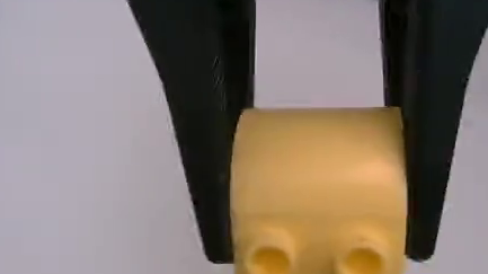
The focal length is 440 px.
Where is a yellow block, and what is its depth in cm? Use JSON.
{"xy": [318, 176], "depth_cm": 7.6}
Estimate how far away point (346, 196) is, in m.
0.075
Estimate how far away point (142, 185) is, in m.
0.329
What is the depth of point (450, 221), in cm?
33.7
